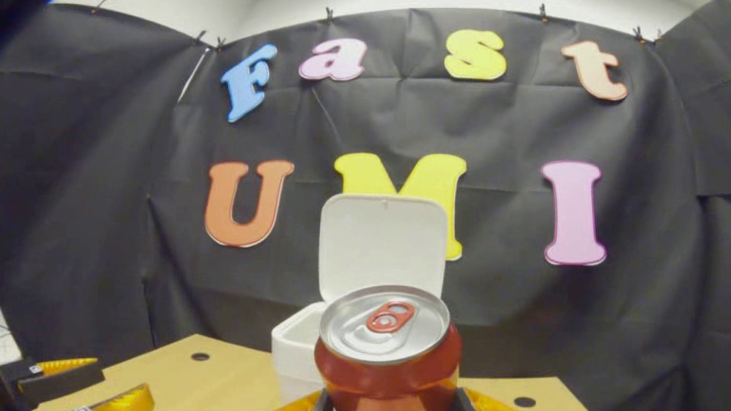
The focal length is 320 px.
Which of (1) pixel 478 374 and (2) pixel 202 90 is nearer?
(1) pixel 478 374

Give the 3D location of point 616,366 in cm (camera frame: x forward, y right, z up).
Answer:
(53.3, 68.4, -46.8)

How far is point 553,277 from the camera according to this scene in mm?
648

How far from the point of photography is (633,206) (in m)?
0.59

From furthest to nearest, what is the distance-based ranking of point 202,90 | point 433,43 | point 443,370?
point 202,90 > point 433,43 > point 443,370

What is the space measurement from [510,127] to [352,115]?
1.470 ft

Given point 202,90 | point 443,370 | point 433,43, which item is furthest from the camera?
point 202,90

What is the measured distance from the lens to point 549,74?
29.31 inches

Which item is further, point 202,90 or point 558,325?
point 202,90

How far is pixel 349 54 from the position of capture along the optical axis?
0.96 metres

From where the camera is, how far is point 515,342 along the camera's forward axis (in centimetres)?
66.1

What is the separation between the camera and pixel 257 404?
0.52m

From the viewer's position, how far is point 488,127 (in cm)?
79.3

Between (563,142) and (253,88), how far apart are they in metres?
1.03

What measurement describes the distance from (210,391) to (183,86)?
4.016 feet

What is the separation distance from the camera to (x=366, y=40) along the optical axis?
0.97m

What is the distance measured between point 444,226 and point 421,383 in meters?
0.38

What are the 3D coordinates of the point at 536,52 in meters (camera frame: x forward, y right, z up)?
(0.771, 0.507, 0.585)

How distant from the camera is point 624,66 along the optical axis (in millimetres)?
630

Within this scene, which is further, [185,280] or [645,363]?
[185,280]

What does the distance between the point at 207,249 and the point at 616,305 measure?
3.999 feet

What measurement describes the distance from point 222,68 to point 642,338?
180.4cm

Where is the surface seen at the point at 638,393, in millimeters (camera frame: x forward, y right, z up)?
(468, 784, -577)
